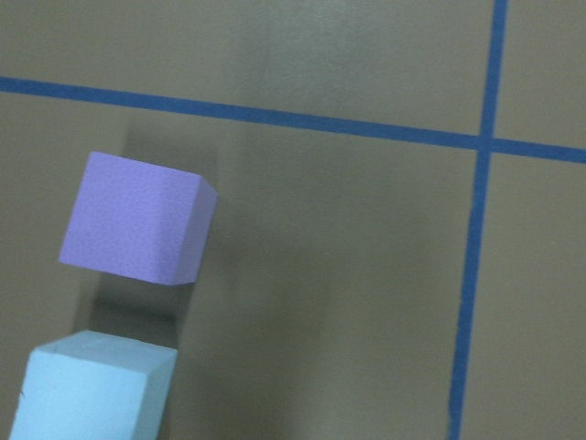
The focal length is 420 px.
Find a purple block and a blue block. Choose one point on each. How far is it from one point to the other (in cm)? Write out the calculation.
Purple block: at (138, 219), depth ≈ 22.0 cm
Blue block: at (92, 390), depth ≈ 21.2 cm
Gap across the image ≈ 8.8 cm
Depth gap = 22.0 - 21.2 = 0.8 cm
Total distance = √(gap across the image² + depth gap²) = √(8.8² + 0.8²) = 8.8 cm
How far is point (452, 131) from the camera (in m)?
0.29
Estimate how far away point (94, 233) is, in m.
0.22
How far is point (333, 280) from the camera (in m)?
0.28
